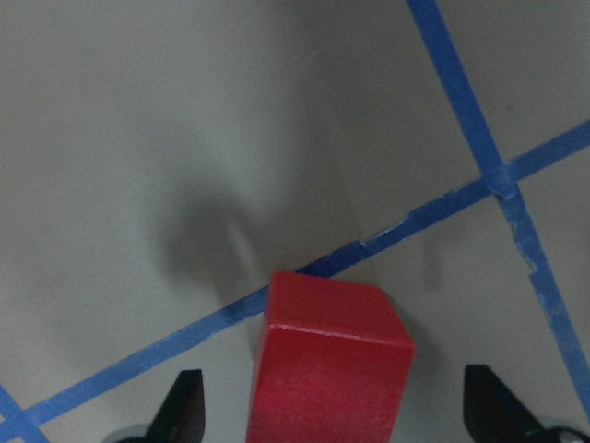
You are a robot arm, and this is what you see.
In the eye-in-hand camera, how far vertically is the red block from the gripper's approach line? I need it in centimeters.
2.2 up
